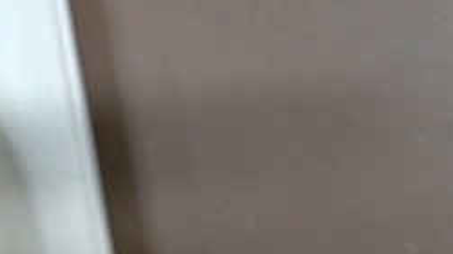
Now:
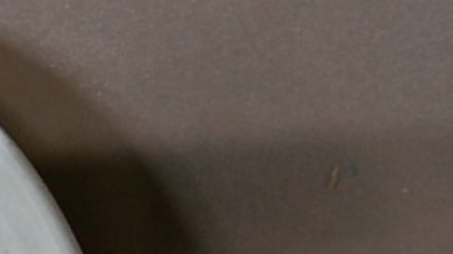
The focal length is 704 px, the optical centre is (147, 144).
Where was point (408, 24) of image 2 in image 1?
out of view
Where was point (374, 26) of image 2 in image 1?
out of view
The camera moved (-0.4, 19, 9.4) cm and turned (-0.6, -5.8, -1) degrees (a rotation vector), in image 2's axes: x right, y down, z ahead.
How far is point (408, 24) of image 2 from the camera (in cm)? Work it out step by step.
Match in image 1: out of view, so can't triangulate
Depth ≈ 13.9 cm
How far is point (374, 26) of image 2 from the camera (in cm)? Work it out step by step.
Match in image 1: out of view, so can't triangulate
Depth ≈ 14.1 cm
